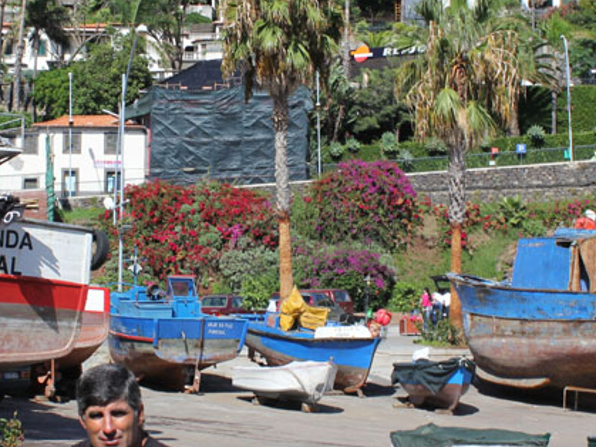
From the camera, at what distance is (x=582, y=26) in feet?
259

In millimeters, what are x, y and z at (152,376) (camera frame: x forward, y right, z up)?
(22488, -3010, -3176)

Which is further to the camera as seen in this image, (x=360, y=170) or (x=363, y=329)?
(x=360, y=170)

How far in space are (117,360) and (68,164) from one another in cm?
2873

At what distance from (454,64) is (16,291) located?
14.6m

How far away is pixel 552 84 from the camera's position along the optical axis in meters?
52.9

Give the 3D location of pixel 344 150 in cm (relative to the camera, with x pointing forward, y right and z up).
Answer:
(5092, 217, 340)

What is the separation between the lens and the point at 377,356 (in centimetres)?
2711

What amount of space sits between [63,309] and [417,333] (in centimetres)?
1776

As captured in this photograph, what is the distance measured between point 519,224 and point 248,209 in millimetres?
10548

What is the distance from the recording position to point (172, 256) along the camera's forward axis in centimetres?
3947

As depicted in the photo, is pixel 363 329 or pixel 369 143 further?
pixel 369 143

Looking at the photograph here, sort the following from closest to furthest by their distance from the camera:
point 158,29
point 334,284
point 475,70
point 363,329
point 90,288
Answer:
point 90,288
point 363,329
point 475,70
point 334,284
point 158,29

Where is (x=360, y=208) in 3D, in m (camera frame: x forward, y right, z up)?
(41.27, 2.34, 0.56)

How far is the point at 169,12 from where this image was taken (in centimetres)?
7414

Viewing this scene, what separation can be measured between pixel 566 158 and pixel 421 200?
6.70 metres

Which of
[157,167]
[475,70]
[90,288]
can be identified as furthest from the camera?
[157,167]

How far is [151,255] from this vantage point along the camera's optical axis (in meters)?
39.5

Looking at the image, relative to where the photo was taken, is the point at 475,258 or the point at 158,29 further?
the point at 158,29

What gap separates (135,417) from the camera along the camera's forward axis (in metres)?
4.50

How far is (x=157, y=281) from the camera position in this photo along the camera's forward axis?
38930 millimetres

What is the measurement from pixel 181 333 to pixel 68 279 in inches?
206

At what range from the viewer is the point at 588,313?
2163 centimetres
